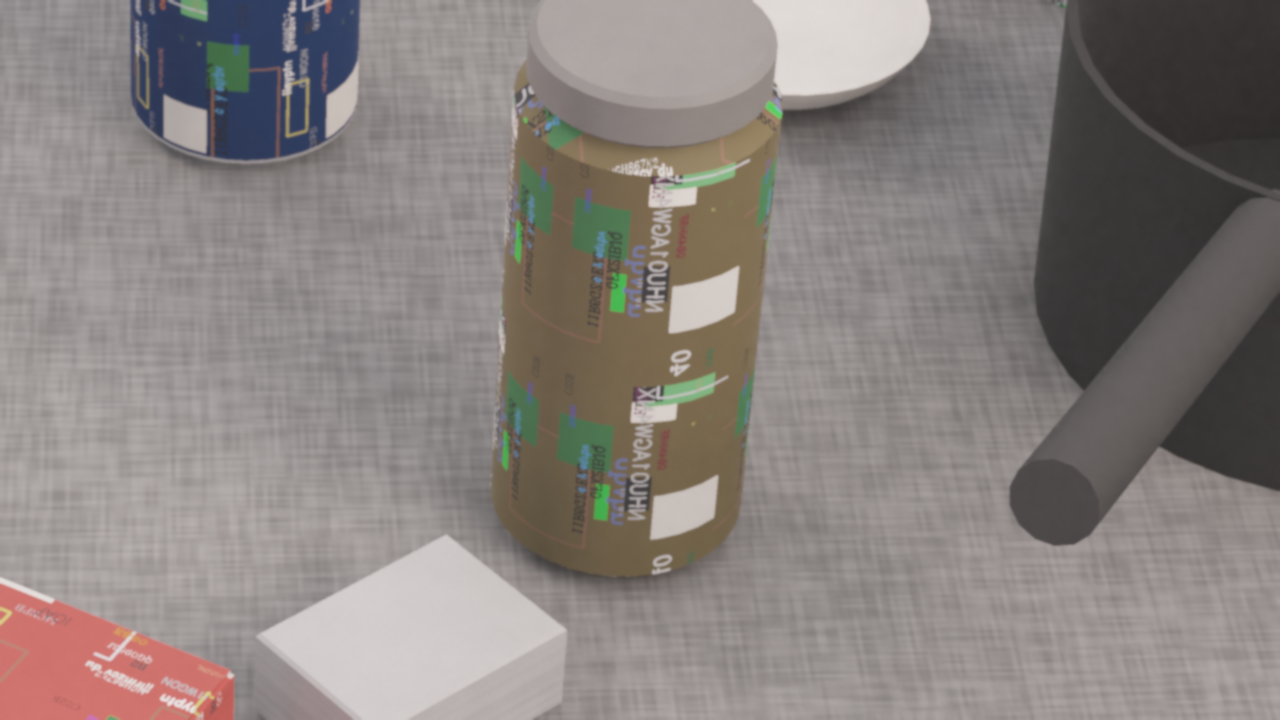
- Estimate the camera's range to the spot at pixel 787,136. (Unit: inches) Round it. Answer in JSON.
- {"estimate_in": 52}
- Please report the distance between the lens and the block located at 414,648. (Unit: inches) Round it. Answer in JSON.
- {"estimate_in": 43}
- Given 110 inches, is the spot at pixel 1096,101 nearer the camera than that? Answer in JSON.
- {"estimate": true}
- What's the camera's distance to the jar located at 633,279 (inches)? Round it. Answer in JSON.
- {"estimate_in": 43}
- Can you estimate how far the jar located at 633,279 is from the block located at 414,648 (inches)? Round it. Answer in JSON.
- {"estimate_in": 4}
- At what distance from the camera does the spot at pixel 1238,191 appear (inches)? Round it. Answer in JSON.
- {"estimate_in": 46}
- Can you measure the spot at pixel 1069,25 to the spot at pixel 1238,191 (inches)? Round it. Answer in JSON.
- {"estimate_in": 3}
